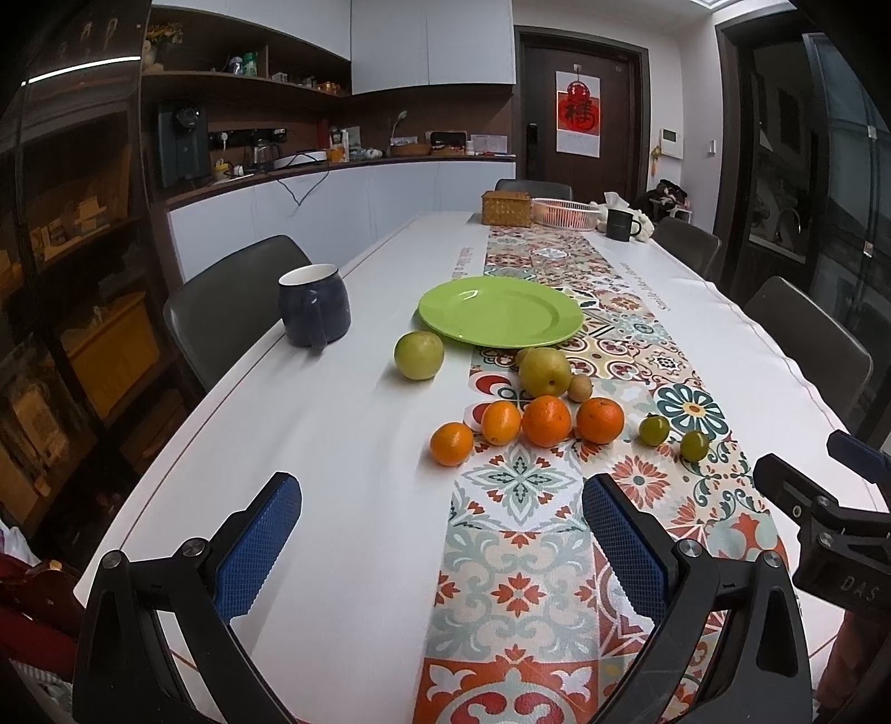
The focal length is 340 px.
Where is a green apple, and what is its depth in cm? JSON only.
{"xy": [419, 353], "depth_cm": 32.0}
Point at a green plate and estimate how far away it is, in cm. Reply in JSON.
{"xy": [502, 312], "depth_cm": 46.0}
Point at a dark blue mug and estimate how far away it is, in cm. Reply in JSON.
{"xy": [313, 302], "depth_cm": 35.3}
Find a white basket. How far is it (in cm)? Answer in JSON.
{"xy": [549, 212], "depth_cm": 99.4}
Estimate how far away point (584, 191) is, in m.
2.12
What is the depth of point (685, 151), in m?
1.54
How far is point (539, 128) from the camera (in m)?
1.90
